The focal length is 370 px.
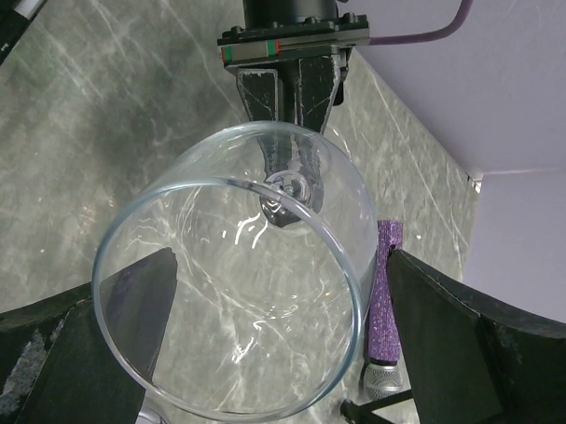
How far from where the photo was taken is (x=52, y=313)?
0.08 m

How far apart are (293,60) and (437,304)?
0.471ft

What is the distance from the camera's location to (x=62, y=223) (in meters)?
0.29

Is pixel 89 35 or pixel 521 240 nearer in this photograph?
pixel 89 35

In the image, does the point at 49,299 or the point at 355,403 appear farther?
the point at 355,403

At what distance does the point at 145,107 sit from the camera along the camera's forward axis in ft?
1.08

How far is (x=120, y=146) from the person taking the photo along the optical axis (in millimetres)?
314

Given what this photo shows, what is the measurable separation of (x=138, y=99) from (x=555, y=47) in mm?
485

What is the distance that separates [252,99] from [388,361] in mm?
399

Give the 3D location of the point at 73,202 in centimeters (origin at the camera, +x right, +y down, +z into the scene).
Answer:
(-16.5, -0.7, 29.1)

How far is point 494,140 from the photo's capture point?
0.63 meters

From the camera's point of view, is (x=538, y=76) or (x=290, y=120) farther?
(x=538, y=76)

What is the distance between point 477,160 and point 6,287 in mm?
737

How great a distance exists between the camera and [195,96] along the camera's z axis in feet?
1.17

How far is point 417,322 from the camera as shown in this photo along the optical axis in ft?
0.36

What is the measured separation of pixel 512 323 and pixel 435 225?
1.915 ft

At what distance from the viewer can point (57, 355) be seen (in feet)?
0.25

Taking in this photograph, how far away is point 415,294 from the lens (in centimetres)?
11.3

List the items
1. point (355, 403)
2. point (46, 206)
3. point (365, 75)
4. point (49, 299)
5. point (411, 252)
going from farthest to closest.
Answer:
point (411, 252), point (365, 75), point (355, 403), point (46, 206), point (49, 299)

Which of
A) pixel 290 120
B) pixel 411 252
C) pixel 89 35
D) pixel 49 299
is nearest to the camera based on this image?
pixel 49 299

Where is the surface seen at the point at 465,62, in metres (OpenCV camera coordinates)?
(0.254, -0.208, 0.500)

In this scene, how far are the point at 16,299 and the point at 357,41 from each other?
28.8cm

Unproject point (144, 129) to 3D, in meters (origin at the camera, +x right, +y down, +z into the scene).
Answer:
(-0.122, -0.074, 0.327)
